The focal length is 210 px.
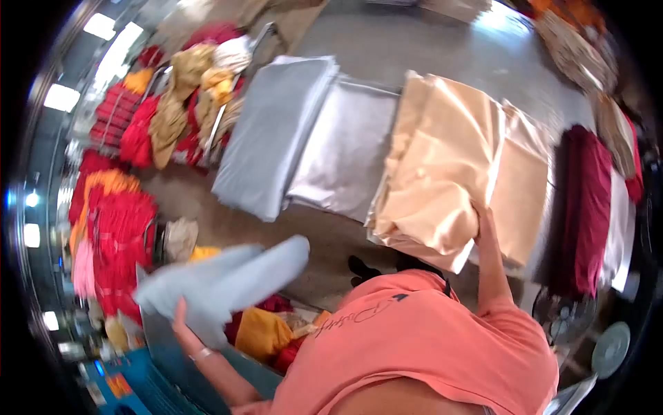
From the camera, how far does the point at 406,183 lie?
0.499 meters

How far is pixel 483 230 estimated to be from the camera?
401 mm

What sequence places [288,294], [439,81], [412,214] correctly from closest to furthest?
1. [412,214]
2. [439,81]
3. [288,294]

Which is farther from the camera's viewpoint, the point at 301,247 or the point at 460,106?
the point at 301,247

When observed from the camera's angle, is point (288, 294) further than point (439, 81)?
Yes

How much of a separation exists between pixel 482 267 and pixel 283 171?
580mm

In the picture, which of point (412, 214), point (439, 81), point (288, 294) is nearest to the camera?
point (412, 214)

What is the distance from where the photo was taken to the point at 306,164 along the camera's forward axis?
60.8 centimetres

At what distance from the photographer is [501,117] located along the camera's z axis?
469 mm

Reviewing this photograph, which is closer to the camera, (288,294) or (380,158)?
(380,158)

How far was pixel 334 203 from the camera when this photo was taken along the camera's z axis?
0.621 metres

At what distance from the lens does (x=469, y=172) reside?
1.438 feet

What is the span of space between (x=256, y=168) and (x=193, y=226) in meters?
1.381

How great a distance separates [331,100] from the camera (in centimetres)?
62.1

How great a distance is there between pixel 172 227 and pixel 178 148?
66.6 centimetres

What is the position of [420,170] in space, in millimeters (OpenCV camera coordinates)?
(196, -101, 492)

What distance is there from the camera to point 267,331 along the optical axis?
100.4cm

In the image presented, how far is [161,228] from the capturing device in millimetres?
1431

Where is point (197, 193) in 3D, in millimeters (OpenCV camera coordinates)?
(-1202, -151, 1501)

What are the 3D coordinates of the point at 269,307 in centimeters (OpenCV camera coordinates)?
(-40.6, 54.9, 108.2)

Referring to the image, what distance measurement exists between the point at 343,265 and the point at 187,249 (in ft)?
4.368

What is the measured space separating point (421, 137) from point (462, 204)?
21.0 cm

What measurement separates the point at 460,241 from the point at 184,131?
184.2cm
